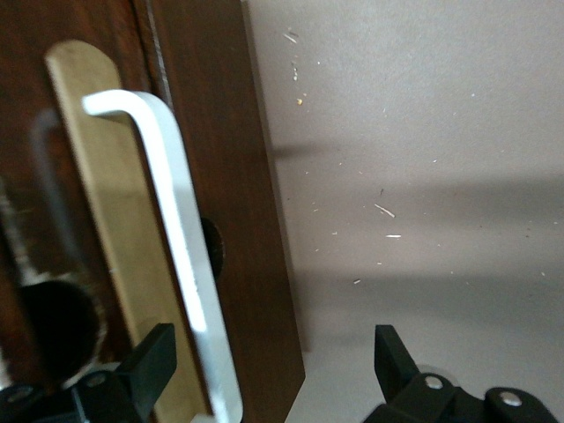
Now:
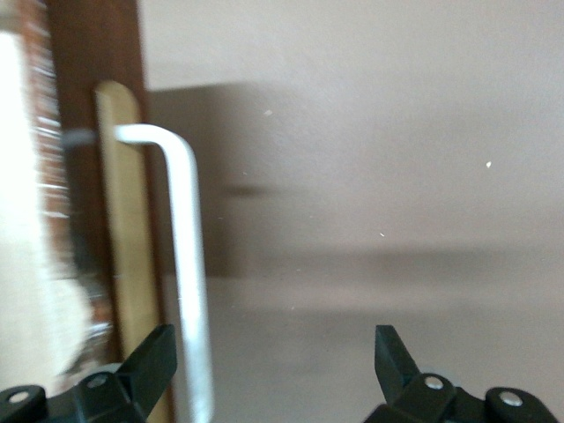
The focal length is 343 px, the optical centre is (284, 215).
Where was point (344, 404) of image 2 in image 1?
out of view
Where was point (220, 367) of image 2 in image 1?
[435, 344]
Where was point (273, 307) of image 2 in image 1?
[516, 273]
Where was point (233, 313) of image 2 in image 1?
[455, 281]
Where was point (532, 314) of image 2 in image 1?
out of view
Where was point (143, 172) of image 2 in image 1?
moved
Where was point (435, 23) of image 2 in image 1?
out of view
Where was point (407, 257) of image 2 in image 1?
out of view
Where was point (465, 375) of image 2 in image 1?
out of view
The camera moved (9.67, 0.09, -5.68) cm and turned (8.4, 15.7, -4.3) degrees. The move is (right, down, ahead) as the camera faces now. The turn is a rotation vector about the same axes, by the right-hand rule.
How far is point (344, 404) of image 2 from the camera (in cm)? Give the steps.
Match in image 1: out of view, so can't triangulate
Depth ≈ 31.7 cm
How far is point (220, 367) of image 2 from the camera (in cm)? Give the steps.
Match in image 1: (435, 344)
Lens distortion: small
Without the rotation = (435, 344) rotated by (-8.4, -15.7, 4.3) degrees = (327, 400)
Shift in x = 327 − 220 = 107 px
Pixels from centre = 327 − 284 = 43 px
Depth = (focal length × move right − pixels from centre × move ahead) ÷ shift = (343 × 9.67 − 43 × (-5.68)) ÷ 107 = (3316.81 − (-244.24)) ÷ 107 = 3561.05 ÷ 107 = 33.3 cm
